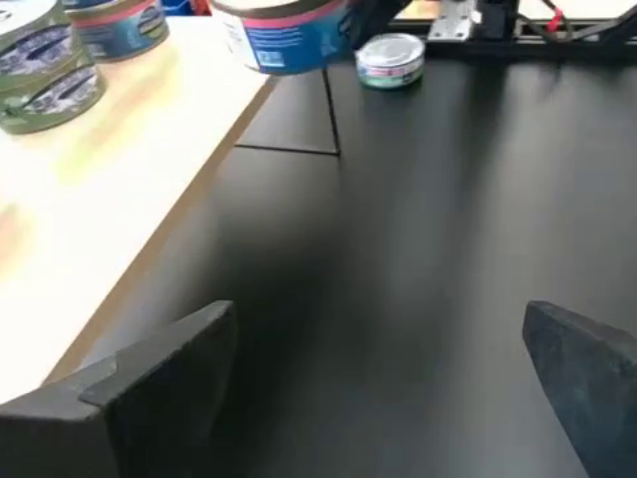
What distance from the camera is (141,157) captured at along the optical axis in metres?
0.275

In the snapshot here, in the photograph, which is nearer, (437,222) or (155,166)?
(155,166)

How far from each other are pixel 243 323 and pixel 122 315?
11.2 cm

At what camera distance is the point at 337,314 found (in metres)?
0.345

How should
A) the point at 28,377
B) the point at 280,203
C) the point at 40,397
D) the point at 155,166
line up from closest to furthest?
the point at 40,397
the point at 28,377
the point at 155,166
the point at 280,203

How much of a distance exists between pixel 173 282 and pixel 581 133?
0.436 meters

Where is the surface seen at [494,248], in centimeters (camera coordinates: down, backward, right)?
(0.9, -35.8, 15.0)

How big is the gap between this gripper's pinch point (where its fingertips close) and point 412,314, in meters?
0.234

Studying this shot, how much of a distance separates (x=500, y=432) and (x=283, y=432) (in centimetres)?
14.3

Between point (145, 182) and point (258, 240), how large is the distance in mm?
164

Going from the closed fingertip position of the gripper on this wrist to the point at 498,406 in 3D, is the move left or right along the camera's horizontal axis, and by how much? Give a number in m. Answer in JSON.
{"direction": "right", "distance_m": 0.103}

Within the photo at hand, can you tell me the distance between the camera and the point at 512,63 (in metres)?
0.539

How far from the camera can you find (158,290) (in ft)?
1.293

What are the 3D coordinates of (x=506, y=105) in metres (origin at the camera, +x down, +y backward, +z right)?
(-0.154, -0.484, 0.217)

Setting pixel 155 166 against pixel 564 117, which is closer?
pixel 155 166

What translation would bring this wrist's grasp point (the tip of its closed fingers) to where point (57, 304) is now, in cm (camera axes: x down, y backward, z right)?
(1.1, -9.9, -13.9)

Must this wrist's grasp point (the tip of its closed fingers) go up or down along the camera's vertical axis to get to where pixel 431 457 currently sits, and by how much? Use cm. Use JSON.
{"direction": "down", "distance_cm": 11.8}

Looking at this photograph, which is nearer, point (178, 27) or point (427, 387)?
point (427, 387)

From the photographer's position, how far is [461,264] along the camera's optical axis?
353 millimetres

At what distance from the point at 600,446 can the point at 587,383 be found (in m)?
0.011

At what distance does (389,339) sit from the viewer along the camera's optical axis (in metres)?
0.322

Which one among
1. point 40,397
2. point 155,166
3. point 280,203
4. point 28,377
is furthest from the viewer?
point 280,203

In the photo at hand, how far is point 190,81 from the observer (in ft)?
1.081

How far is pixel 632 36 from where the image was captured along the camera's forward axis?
0.496 meters

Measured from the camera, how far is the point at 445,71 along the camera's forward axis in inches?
21.77

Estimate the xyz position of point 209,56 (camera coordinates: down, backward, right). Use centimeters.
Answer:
(-14.7, -35.1, -8.8)

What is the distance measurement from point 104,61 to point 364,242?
10.61 inches
